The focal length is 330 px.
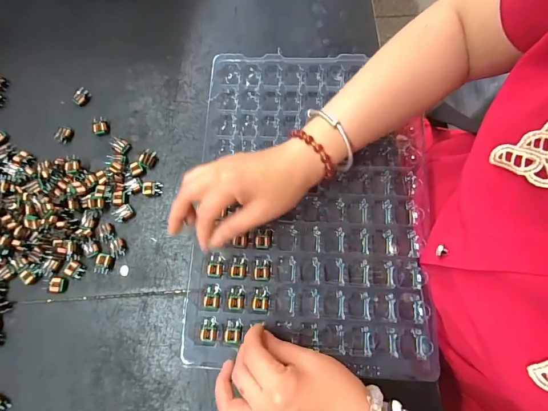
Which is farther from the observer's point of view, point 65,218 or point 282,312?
point 65,218

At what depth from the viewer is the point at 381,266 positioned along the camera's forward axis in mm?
336

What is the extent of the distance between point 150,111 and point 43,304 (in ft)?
0.79

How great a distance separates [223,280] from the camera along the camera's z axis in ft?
1.06

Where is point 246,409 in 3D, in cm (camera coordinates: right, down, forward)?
(-2.1, 15.8, 25.3)

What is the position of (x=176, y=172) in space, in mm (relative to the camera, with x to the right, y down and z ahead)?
(-110, -38, 370)

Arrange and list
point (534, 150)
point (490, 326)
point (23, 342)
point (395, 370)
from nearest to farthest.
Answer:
point (534, 150)
point (490, 326)
point (395, 370)
point (23, 342)

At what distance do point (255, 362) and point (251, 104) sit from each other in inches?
10.85

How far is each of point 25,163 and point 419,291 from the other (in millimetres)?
439

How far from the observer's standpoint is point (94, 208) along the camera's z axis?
0.35m

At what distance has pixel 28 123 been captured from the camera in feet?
1.28

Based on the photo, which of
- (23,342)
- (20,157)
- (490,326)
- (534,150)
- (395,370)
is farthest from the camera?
(20,157)

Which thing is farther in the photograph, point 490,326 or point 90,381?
point 90,381

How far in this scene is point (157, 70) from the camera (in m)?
0.41

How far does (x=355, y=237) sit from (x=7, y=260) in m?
0.36

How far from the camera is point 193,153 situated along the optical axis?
1.226ft

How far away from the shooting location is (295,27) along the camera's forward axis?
1.342 ft

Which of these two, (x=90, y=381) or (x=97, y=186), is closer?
(x=90, y=381)

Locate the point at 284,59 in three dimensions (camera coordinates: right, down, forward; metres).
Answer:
(0.012, -0.169, 0.378)

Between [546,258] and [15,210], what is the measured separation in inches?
17.81

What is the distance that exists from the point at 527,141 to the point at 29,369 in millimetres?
460

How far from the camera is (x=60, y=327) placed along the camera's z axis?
0.33 meters

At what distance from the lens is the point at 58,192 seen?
35.6cm
